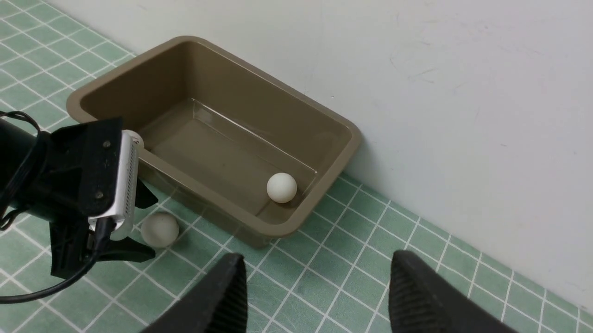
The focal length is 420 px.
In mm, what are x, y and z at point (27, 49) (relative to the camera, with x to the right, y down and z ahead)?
(-429, -192, 648)

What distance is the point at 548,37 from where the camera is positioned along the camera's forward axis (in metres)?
0.409

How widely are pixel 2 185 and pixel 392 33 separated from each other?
1.310 feet

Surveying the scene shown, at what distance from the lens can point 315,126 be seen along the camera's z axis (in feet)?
1.930

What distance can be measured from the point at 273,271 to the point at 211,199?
0.126m

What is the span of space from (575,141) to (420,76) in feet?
0.591

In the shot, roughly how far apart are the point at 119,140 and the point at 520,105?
1.328 feet

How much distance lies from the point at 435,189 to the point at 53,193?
453mm

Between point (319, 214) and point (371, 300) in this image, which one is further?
point (319, 214)

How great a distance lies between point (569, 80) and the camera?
0.423m

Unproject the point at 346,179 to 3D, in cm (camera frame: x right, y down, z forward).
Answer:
(6.2, 0.9, 63.5)

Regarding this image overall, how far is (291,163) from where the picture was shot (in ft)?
2.036

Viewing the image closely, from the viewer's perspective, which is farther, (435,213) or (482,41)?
(435,213)

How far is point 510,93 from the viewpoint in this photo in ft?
1.502

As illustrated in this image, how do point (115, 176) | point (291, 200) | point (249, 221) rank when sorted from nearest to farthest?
point (115, 176), point (249, 221), point (291, 200)

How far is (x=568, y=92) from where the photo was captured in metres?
0.430

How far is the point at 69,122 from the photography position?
1.883ft

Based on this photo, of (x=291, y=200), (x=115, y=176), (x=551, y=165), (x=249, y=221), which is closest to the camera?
(x=115, y=176)

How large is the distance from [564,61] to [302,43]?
29.4cm

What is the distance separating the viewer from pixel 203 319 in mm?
81

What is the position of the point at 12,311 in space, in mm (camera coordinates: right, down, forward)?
(-282, 133, 404)

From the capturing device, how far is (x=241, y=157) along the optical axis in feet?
1.982

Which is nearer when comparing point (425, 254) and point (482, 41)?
point (482, 41)
